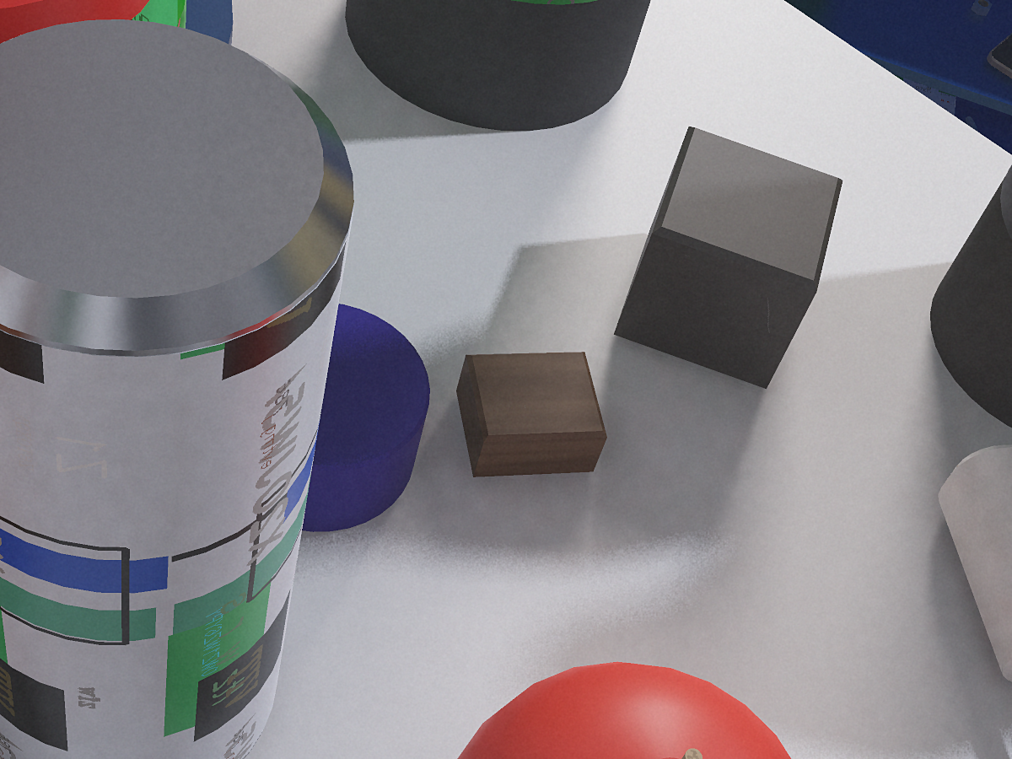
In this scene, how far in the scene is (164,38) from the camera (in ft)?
0.638

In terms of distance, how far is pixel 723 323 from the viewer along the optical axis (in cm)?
34.5

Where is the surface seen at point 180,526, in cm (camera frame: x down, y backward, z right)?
(1.9, -20.0, -4.1)

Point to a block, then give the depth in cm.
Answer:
(530, 414), 32.2 cm

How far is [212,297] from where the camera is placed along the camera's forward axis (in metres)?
0.172

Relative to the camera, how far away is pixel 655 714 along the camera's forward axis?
0.239 meters

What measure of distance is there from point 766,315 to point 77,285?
0.198m

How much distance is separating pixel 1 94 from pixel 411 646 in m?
0.150

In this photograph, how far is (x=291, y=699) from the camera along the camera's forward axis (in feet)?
0.951

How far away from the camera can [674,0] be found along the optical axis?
1.441ft

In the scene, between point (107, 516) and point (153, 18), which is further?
point (153, 18)

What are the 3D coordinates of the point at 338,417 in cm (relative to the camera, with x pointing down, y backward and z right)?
(0.7, -30.3, -3.2)

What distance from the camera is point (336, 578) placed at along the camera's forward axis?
0.307 metres

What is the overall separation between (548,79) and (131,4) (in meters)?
0.170

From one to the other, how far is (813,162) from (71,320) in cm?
27.5

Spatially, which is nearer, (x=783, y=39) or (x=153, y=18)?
(x=153, y=18)

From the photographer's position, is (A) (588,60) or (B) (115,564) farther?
(A) (588,60)

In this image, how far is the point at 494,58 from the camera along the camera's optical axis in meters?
0.376
